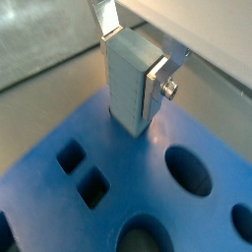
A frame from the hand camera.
<question>I want to know how far the block at (126, 88) is from the camera. (Unit: cm) Format: JSON</question>
<answer>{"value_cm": 12.3}</answer>
<question>I want to know how far the spot at pixel (46, 26) is from the camera. (Unit: cm) Format: JSON</question>
<answer>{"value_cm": 27.8}</answer>
<question>I want to know how far the spot at pixel (56, 177) is from the camera. (Unit: cm) Format: JSON</question>
<answer>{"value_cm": 13.7}</answer>
<question>I want to know how far the spot at pixel (213, 187) is from the camera. (Unit: cm) Format: JSON</question>
<answer>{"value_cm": 13.4}</answer>
<question>I want to know how far the spot at pixel (80, 95) is from the camera. (Unit: cm) Format: JSON</question>
<answer>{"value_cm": 25.2}</answer>
